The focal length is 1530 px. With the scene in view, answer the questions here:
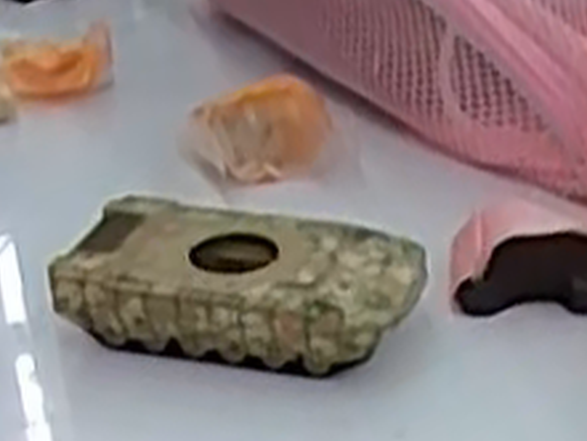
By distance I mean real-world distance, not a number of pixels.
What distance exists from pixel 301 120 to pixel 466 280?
0.11m

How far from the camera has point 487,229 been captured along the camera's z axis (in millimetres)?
437

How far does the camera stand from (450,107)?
522mm

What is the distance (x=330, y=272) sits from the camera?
41.2cm

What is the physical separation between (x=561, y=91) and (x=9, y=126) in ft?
0.69

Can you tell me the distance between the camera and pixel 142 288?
0.41 meters

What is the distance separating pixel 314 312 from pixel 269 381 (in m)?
0.03

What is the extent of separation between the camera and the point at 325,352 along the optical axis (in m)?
0.40

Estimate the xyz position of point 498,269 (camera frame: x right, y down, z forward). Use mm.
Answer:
(58, 14, 431)

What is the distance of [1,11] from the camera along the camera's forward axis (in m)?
0.70

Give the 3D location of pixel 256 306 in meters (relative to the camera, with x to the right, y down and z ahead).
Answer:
(-0.010, 0.023, 0.402)

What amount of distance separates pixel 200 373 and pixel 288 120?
0.403ft

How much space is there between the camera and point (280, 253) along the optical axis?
421 mm

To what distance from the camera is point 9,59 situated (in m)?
0.59

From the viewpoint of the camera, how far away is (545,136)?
1.625ft

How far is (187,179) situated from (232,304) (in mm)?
125

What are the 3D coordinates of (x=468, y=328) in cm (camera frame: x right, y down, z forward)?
(4.9, 3.0, 43.3)

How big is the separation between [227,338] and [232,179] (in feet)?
0.36
